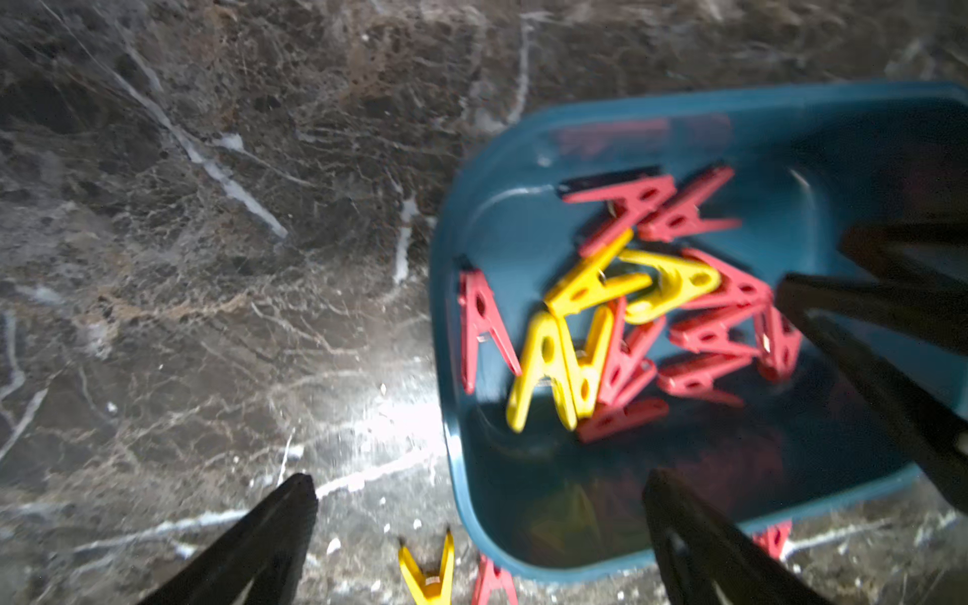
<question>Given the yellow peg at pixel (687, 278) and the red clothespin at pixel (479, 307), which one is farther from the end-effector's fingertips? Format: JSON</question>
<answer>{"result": "yellow peg"}</answer>
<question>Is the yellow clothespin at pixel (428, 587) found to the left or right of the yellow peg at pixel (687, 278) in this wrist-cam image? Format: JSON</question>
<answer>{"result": "left"}</answer>
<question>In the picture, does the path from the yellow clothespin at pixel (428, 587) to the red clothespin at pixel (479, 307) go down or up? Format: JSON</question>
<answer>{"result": "up"}</answer>
